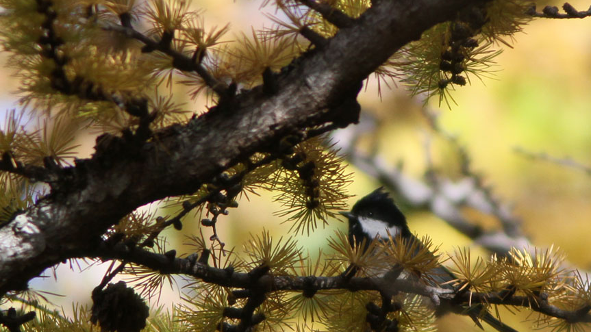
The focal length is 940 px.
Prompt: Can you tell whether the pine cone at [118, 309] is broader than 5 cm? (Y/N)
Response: N

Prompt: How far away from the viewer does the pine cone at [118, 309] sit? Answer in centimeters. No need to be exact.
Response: ~46 cm

